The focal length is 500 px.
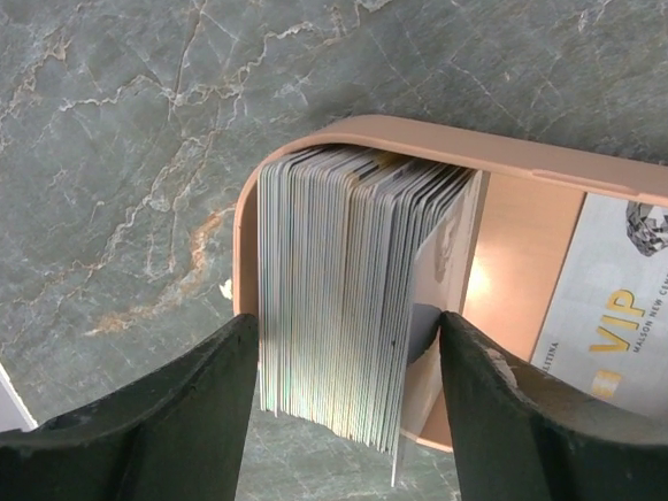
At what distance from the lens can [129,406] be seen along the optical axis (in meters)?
0.08

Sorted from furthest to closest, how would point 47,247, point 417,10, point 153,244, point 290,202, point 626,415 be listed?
point 47,247, point 153,244, point 417,10, point 290,202, point 626,415

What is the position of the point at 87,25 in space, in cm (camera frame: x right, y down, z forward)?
(-9.4, -8.6, 19.5)

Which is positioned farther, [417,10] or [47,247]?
[47,247]

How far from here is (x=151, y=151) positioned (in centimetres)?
20.9

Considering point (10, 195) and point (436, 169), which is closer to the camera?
point (436, 169)

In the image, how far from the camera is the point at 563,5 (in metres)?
0.14

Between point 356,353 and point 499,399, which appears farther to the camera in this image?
point 356,353

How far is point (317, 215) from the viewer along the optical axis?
128 millimetres

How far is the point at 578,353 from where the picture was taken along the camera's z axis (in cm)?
17.7

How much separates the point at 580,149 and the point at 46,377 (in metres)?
0.31

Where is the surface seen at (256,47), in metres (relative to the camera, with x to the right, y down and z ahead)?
(-0.027, -0.071, 0.177)

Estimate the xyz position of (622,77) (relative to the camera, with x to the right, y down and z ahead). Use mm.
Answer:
(85, -51, 143)

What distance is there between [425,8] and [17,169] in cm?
19.9

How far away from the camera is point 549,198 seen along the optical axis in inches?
6.22

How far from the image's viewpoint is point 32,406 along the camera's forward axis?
1.050ft

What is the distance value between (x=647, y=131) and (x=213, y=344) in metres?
0.14

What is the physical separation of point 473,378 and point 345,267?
0.146ft

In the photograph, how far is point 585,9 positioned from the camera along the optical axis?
0.14 meters

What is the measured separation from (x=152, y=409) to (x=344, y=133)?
8.5 cm

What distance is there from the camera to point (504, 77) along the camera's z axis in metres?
0.15

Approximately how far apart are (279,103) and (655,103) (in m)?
0.12

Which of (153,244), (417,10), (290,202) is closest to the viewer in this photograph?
(290,202)
